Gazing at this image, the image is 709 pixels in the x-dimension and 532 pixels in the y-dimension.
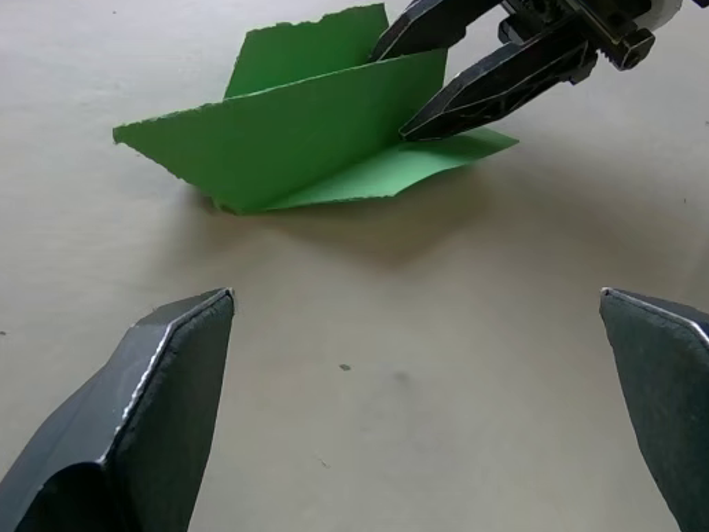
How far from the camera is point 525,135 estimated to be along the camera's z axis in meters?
0.250

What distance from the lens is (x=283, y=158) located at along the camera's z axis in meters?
0.183

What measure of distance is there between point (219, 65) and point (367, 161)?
76 millimetres

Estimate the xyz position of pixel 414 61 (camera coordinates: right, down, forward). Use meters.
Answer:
(0.023, -0.079, 0.208)

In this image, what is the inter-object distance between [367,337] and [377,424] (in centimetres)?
2.7

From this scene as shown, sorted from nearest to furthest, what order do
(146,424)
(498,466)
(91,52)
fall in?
(146,424)
(498,466)
(91,52)

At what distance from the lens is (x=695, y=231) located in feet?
0.759

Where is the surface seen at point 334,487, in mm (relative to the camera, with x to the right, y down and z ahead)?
(-5, 55, 133)

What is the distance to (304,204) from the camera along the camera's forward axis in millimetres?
188

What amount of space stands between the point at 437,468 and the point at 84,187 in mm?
135

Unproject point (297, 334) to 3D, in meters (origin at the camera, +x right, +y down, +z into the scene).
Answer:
(-0.017, 0.020, 0.159)

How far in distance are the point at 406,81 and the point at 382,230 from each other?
0.202 ft

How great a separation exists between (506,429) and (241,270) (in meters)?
0.092

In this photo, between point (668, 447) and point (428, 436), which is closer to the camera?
point (668, 447)

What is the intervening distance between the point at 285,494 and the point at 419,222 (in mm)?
107

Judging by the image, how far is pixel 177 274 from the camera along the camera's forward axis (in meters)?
0.161

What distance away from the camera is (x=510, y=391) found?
0.530 feet

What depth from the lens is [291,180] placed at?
19.1 centimetres

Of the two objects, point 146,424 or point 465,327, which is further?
point 465,327

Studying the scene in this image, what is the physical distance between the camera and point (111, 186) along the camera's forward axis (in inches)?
6.86

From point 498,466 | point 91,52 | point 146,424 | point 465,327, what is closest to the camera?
point 146,424

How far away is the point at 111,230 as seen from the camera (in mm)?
164

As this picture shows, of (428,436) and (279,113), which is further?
(279,113)
